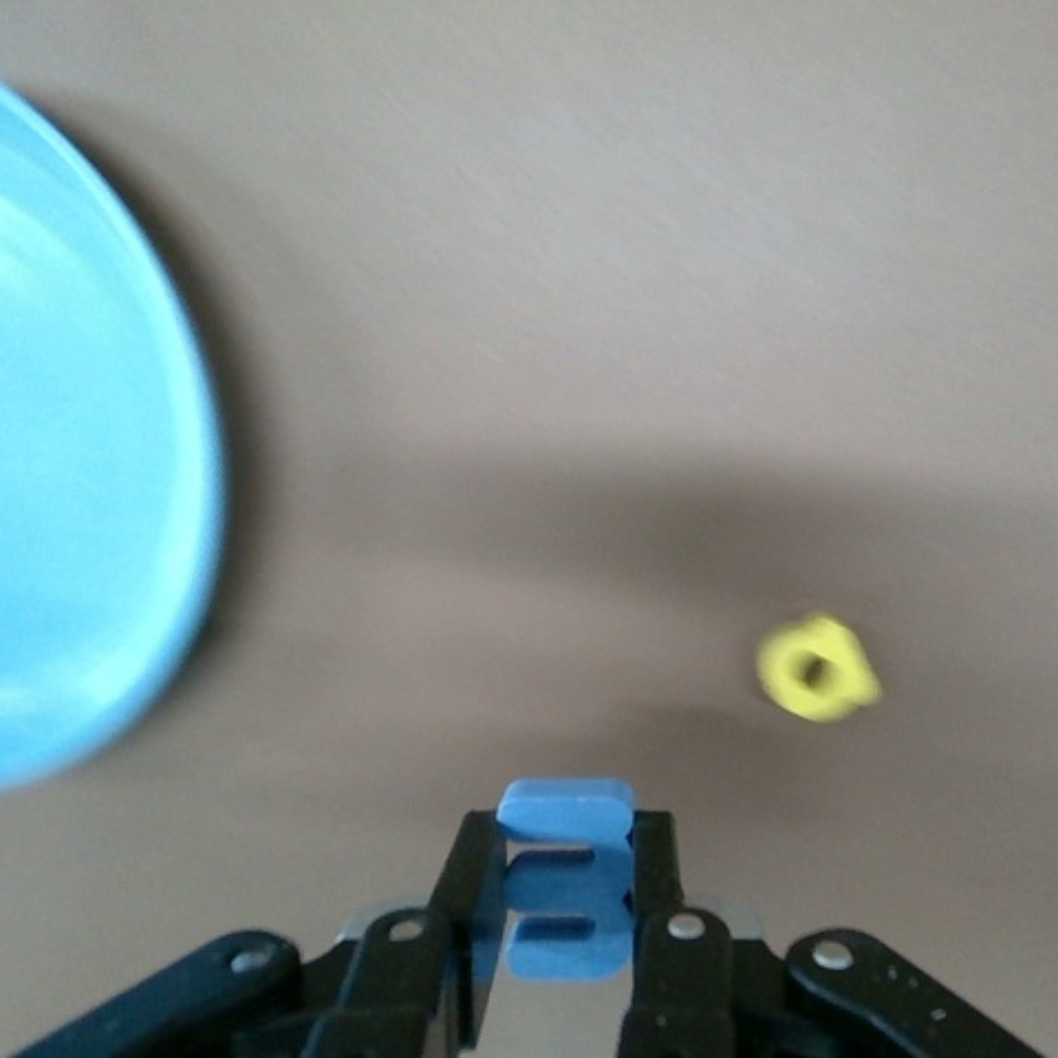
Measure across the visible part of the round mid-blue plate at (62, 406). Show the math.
Actual span ≈ 16.1 cm
Edge pixels: (65, 139), (65, 765)
Span in pixels = 765 − 139 = 626 px
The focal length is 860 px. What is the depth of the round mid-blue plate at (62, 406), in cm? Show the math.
Depth = focal length × actual span ÷ span in pixels = 860 × 16.1 ÷ 626 = 22.1 cm
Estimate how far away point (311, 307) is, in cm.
22.4
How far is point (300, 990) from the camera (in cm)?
11.0
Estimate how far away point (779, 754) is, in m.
0.240
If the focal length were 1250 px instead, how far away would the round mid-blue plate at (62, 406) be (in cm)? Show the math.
Depth = focal length × actual span ÷ span in pixels = 1250 × 16.1 ÷ 626 = 32.1 cm
